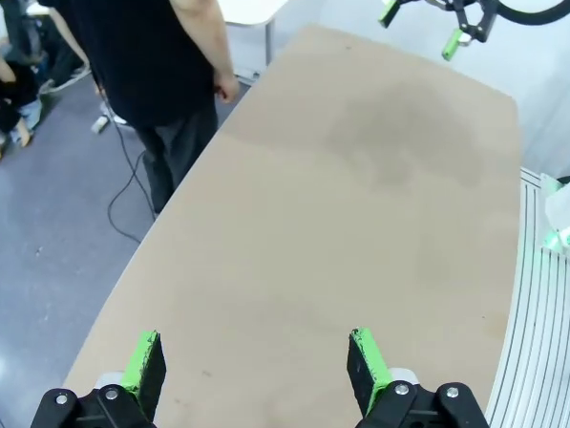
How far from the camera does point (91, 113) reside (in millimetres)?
1756

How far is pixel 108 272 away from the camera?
1.300 metres

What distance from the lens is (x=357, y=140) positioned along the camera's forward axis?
58.5cm

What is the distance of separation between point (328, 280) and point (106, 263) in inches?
46.48

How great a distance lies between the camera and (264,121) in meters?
0.620

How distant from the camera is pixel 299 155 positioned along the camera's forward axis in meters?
0.578

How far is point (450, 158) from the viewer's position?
0.556 metres

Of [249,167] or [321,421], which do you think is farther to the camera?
[249,167]

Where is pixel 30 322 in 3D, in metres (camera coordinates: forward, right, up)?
(1.192, -1.146, -0.463)

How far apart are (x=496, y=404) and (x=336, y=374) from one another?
0.295 meters

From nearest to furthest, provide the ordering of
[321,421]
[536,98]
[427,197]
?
[321,421] < [427,197] < [536,98]

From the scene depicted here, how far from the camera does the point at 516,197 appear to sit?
1.678 ft

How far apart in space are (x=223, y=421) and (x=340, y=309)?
0.224 meters

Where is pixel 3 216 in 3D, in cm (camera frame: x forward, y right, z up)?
(146.9, -156.8, 1.7)

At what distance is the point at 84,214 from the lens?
1.436 metres

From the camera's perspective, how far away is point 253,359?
0.434 m

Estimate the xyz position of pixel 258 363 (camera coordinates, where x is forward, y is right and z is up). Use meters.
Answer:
(0.431, -0.036, -0.200)

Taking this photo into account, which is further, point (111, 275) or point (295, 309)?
point (111, 275)

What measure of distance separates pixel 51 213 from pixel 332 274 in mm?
1569

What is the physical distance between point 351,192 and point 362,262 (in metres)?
0.117

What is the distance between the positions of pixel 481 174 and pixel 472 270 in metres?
0.183

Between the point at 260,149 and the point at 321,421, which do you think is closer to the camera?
the point at 321,421

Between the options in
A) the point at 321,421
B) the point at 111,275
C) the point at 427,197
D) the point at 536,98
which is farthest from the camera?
the point at 111,275
